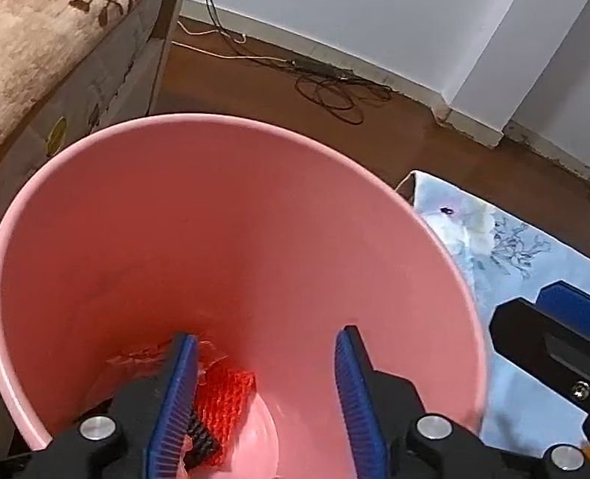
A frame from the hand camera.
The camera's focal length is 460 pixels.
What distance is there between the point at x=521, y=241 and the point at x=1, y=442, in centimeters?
52.3 centimeters

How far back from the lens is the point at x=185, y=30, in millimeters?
1457 millimeters

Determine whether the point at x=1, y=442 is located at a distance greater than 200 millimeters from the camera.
Yes

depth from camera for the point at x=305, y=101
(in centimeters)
142.5 centimeters

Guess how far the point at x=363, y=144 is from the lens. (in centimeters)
139.3 centimeters

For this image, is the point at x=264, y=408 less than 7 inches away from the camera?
No

